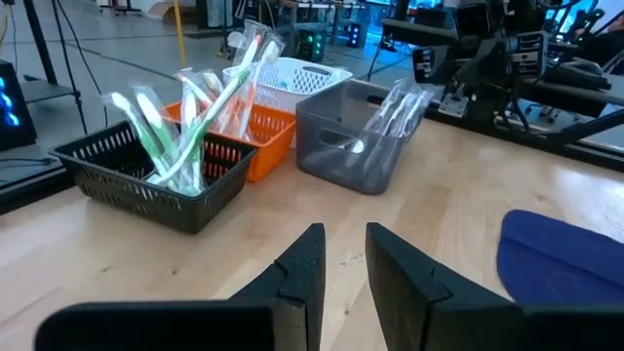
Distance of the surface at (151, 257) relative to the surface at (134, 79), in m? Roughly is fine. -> About 3.53m, straight-line.
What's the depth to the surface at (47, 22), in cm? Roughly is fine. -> About 396cm from the camera.
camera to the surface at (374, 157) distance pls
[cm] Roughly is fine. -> About 35cm from the camera.
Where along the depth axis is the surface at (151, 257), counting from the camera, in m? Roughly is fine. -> Estimated at 0.26m.
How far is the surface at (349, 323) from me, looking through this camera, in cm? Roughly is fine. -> 23cm or so.
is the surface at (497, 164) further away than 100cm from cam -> no
